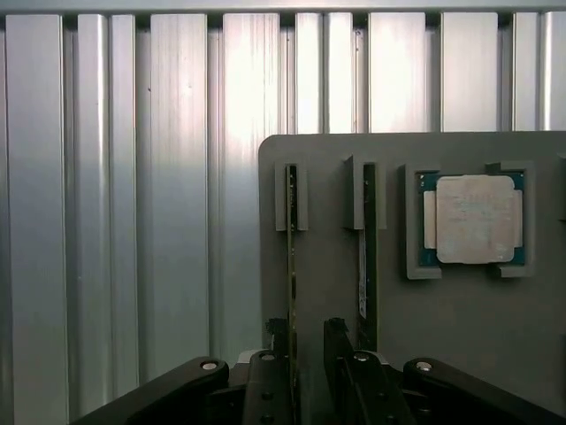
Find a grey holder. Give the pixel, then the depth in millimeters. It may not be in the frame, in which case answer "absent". <326, 266>, 183 mm
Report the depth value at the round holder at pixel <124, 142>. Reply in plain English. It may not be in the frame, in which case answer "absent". absent
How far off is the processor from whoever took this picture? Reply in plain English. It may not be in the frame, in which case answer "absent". 169 mm.
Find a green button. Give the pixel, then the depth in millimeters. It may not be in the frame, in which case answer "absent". absent
